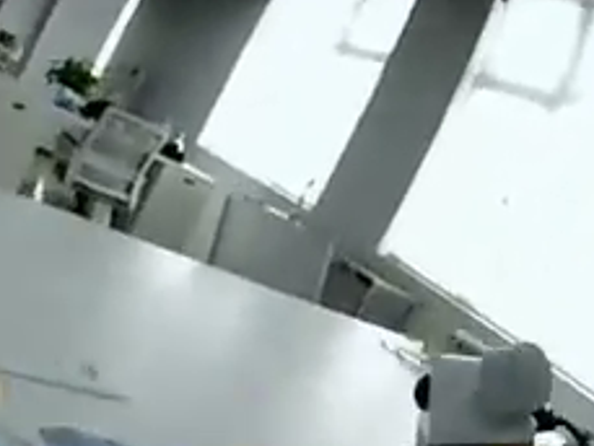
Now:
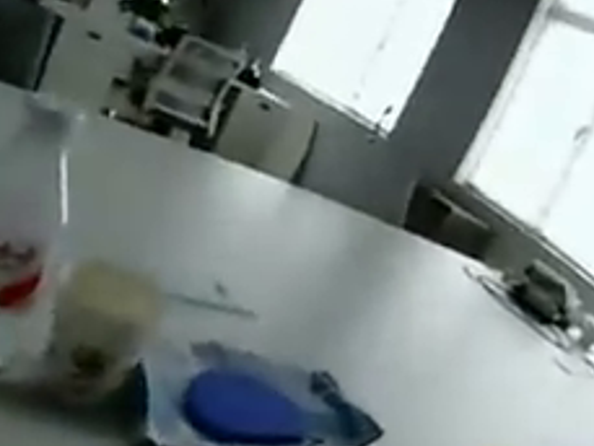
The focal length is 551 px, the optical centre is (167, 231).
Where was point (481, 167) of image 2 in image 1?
[403, 238]
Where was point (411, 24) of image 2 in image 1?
[337, 96]
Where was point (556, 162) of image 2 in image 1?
[481, 230]
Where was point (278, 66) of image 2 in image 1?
[205, 140]
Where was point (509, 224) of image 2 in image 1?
[436, 295]
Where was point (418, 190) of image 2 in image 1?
[336, 264]
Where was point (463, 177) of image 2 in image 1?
[386, 249]
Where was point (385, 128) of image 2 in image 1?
[308, 201]
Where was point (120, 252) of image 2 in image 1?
out of view
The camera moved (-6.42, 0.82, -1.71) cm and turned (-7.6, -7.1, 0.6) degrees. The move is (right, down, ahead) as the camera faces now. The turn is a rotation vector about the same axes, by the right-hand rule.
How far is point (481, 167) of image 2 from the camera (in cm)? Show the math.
In image 1: (403, 238)
Lens distortion: too large to triangulate
Depth ≈ 255.0 cm
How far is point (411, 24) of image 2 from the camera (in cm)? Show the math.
In image 1: (337, 96)
Lens distortion: too large to triangulate
Depth ≈ 318.1 cm
